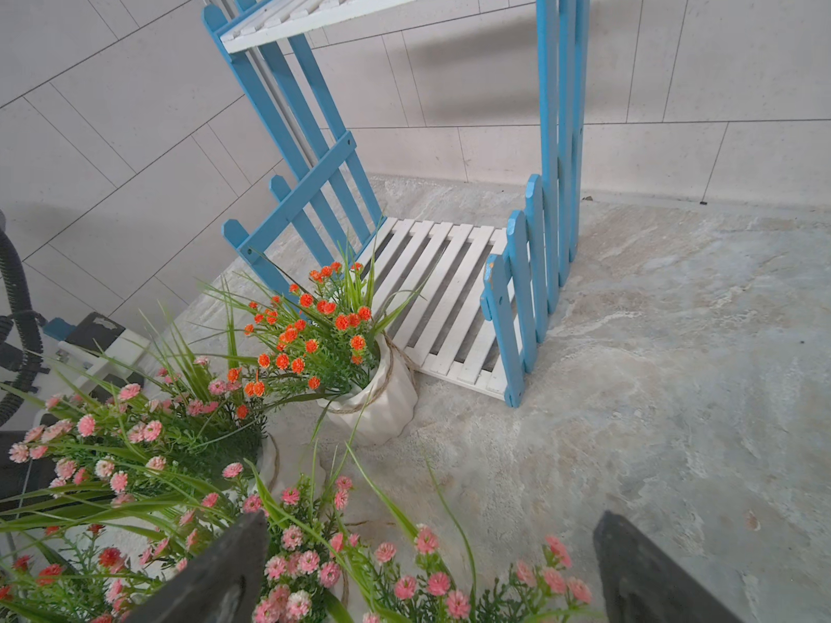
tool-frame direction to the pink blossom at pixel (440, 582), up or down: down
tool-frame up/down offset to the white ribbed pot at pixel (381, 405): down by 113 mm
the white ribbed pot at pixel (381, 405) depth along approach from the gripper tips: 193 mm
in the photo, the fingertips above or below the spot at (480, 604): above
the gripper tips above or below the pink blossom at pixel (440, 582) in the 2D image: above
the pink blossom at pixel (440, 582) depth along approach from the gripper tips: 26 mm
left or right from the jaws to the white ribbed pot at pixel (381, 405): left
